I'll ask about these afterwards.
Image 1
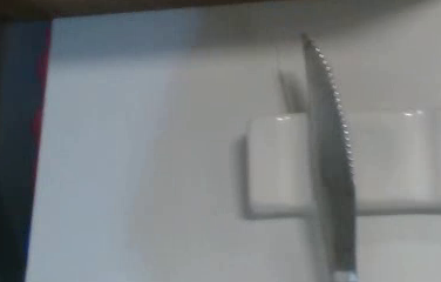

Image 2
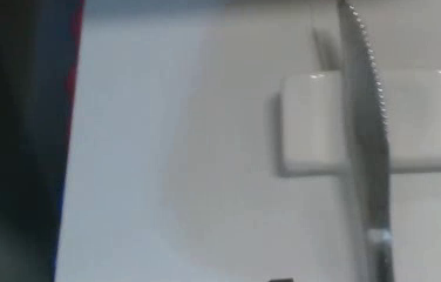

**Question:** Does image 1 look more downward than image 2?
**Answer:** no

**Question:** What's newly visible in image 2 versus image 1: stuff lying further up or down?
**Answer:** down

